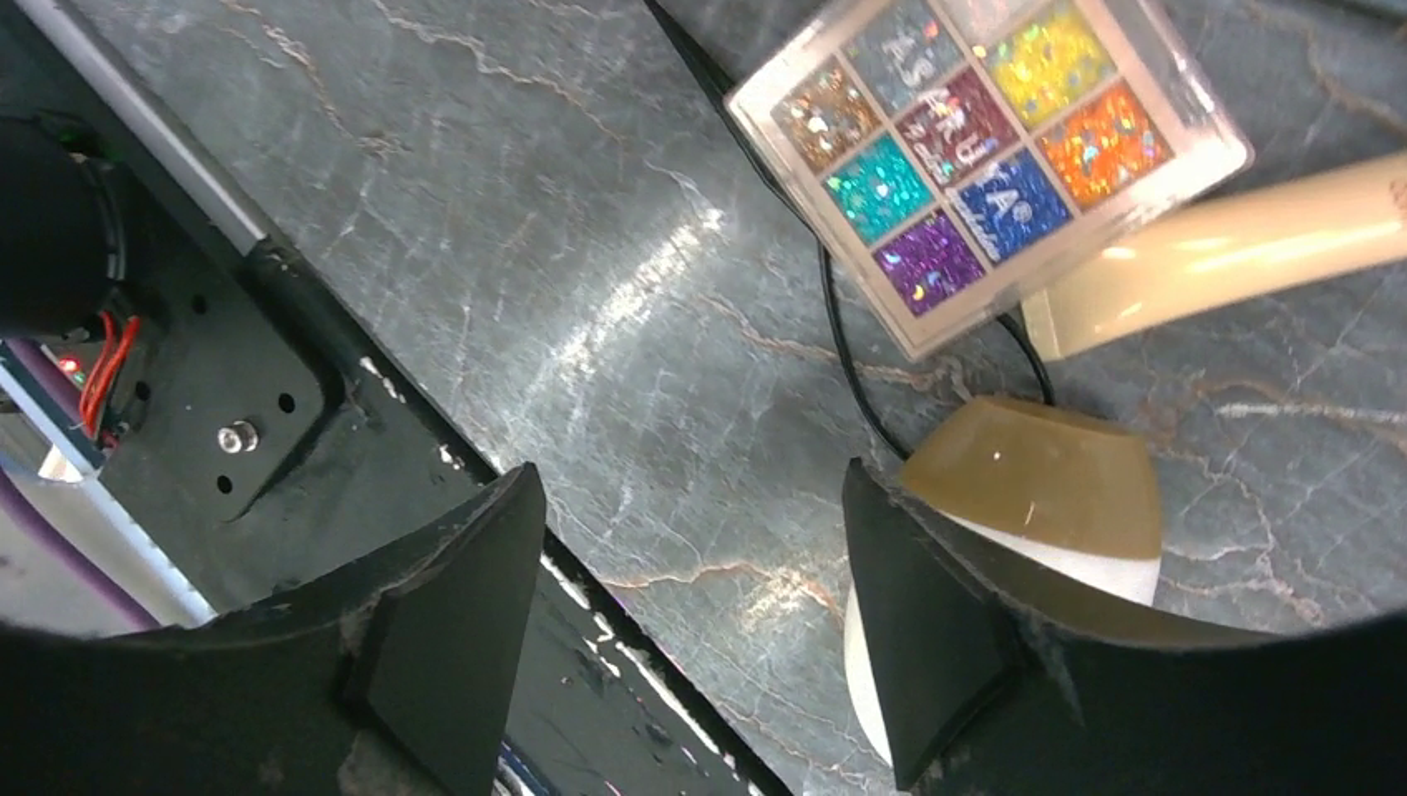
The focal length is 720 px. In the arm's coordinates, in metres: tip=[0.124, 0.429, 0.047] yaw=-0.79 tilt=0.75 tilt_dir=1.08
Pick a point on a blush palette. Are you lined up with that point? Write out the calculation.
Blush palette: pixel (979, 133)
Where the gripper would land if it went straight down: (733, 439)
Error right in the image: about 0.053 m
Error up in the image: about 0.070 m
Image right, in the arm's axes = (cos(yaw), sin(yaw)) = (cos(-0.79), sin(-0.79)) = (0.704, -0.710)
Image up, in the arm's axes = (-sin(yaw), cos(yaw)) = (0.710, 0.704)
Move = error right * image right + error up * image up = 0.053 * (0.704, -0.710) + 0.070 * (0.710, 0.704) = (0.087, 0.012) m
Target = tip + move = (0.124, 0.429) + (0.087, 0.012) = (0.211, 0.441) m
Length of the move = sqrt(0.087^2 + 0.012^2) = 0.088 m
Lined up (within 0.02 m)? 0.088 >= 0.02, so no
